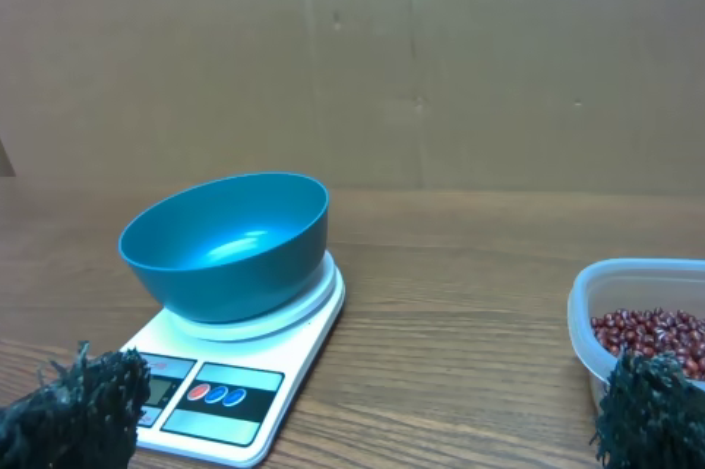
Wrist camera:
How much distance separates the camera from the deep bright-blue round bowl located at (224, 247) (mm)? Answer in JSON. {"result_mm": 454}
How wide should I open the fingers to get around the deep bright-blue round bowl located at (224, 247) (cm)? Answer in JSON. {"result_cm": 13.9}
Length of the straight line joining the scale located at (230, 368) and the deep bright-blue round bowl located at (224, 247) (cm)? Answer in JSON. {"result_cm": 14.4}
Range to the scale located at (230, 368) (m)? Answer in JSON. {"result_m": 0.340}
